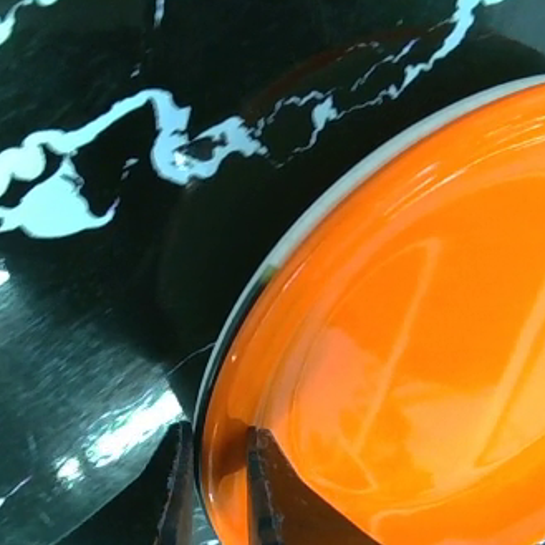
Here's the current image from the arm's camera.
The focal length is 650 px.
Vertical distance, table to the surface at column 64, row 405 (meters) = 0.000
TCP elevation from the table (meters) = 0.023
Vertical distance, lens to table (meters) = 0.134
